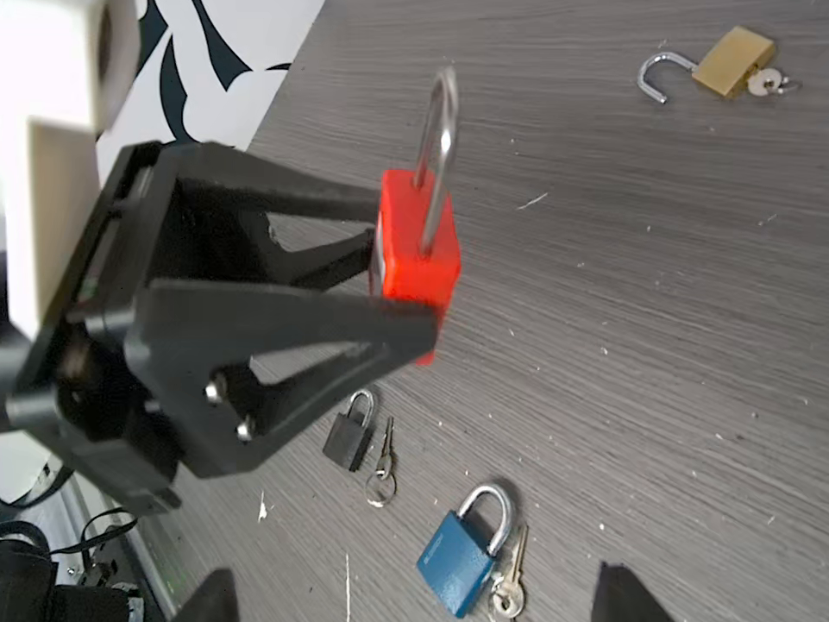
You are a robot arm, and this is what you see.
When rendering a z-buffer whose values increase with distance from the camera, which has the larger value, the blue padlock near (x=454, y=563) or the red padlock near (x=414, y=265)?
Answer:
The blue padlock
Rejecting the object shown lower in the frame, which of the red padlock near (x=414, y=265) or the blue padlock near (x=454, y=563) would be chosen?
Answer:
The red padlock
